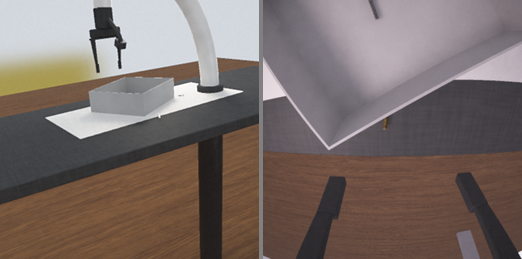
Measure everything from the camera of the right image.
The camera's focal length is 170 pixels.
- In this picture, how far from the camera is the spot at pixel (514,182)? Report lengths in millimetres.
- I'd estimate 1346 millimetres.
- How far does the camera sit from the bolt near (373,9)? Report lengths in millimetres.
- It's roughly 128 millimetres from the lens.
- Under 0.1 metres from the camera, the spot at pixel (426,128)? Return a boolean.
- false
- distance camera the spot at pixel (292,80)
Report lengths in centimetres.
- About 11.8 centimetres.
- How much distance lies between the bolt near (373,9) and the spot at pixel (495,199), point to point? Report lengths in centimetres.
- Roughly 192.7 centimetres in a straight line.
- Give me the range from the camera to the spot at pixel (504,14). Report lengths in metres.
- Close to 0.121 metres.
